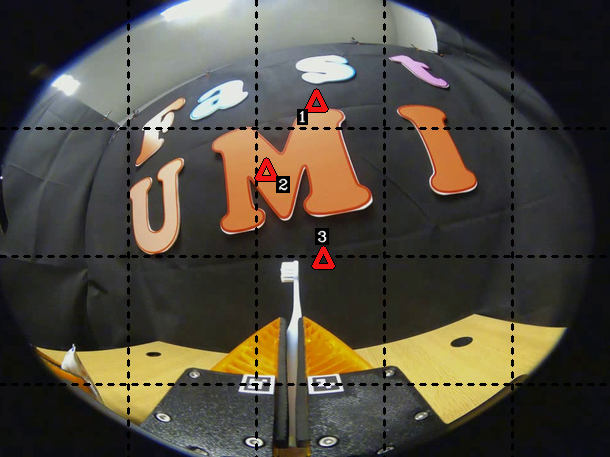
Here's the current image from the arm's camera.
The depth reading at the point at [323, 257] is 42.1 cm.
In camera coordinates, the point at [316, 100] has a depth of 46.4 cm.
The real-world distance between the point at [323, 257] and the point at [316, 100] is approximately 47.9 cm.
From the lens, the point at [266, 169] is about 44.9 cm away.
